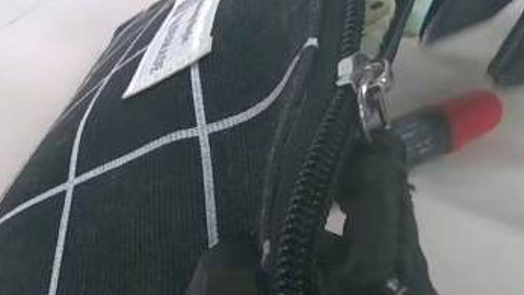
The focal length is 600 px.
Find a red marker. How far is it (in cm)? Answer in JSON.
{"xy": [431, 132], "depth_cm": 22.0}
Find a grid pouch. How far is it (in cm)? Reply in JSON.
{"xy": [213, 127], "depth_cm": 12.5}
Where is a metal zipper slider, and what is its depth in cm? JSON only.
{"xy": [370, 76], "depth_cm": 9.3}
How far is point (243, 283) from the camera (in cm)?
7.0
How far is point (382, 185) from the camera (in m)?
0.080
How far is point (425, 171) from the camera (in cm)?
22.6
